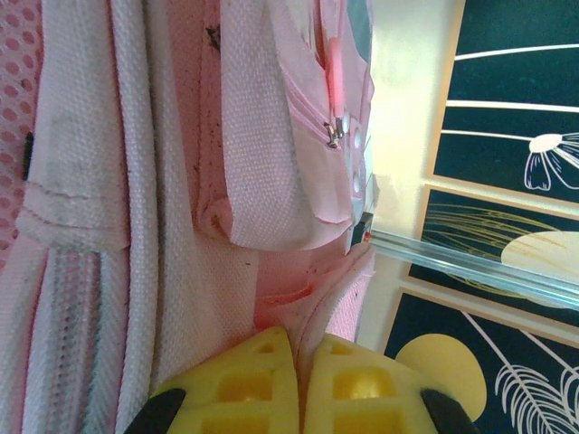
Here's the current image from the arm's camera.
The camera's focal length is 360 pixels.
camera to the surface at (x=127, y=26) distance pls 6.4 cm
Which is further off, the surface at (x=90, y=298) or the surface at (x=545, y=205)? The surface at (x=545, y=205)
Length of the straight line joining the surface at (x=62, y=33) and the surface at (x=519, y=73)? 49.7 cm
